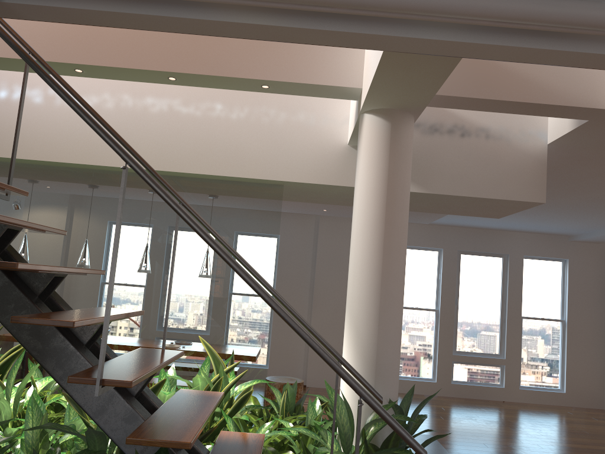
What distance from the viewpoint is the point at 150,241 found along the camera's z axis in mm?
3875

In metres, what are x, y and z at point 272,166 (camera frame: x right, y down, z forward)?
(-0.22, -0.44, 3.81)

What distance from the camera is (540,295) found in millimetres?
8598

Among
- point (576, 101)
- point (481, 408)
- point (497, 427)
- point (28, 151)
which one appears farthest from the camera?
point (481, 408)

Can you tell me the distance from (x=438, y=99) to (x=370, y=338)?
148 cm

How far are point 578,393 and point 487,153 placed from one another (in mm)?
6263

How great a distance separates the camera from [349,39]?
5.24ft

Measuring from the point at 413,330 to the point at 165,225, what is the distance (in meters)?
5.61

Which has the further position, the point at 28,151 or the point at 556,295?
the point at 556,295

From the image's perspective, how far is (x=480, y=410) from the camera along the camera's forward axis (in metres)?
7.42

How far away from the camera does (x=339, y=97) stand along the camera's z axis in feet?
10.7

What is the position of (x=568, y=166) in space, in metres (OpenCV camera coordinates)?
(2.24, -0.51, 4.41)

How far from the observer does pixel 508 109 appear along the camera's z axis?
3.24 meters

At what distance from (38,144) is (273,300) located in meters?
2.96

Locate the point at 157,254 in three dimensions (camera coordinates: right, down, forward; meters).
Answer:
(-1.07, 0.20, 3.87)

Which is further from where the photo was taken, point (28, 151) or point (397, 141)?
point (28, 151)

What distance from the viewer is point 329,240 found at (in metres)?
8.39

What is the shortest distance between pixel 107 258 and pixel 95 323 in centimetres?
219

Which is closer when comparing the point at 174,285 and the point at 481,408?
the point at 174,285

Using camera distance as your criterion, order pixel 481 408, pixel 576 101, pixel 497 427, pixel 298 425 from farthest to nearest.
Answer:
pixel 481 408 → pixel 497 427 → pixel 576 101 → pixel 298 425

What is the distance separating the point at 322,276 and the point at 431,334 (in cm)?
199

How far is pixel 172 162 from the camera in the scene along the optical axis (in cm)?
380

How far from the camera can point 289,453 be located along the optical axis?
9.54 ft
